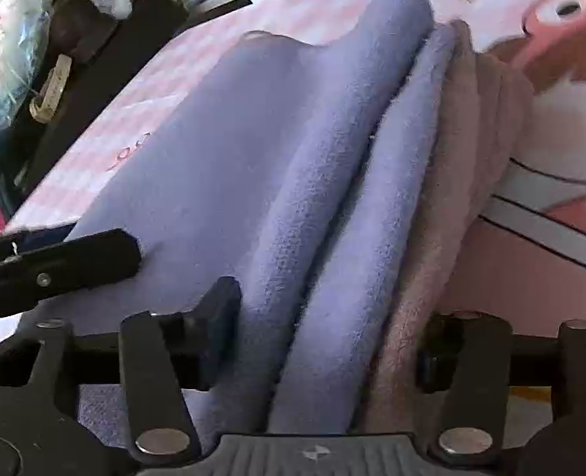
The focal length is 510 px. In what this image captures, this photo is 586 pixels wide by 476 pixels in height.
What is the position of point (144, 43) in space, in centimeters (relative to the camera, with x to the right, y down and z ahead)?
(-20.8, -26.3, 65.4)

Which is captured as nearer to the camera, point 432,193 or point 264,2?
point 432,193

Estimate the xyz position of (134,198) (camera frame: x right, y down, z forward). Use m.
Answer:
(-0.061, -0.014, 0.192)

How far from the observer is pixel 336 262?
0.364ft

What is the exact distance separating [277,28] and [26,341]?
412mm

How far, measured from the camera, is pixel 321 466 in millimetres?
57

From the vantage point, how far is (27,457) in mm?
52

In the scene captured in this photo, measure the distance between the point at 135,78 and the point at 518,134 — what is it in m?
0.565

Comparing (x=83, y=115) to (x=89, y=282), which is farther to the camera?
(x=83, y=115)

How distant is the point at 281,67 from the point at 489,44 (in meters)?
0.110

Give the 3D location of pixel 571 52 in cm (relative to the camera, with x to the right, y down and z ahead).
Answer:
(12.9, -8.2, 20.0)

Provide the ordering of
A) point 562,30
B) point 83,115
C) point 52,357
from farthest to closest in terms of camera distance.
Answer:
point 83,115, point 562,30, point 52,357

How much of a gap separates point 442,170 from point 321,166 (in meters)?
0.030

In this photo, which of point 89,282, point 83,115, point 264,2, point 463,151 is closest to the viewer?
point 463,151

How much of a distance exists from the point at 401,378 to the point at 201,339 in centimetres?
4.0

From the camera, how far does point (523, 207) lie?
170 millimetres

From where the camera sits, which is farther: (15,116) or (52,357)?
(15,116)

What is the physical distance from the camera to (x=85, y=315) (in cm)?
17.4

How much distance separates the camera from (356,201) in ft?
0.382

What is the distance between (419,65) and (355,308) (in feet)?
0.234

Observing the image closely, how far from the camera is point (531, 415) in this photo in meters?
0.125

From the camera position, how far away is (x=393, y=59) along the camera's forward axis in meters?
0.131

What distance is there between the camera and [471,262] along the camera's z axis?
0.556ft
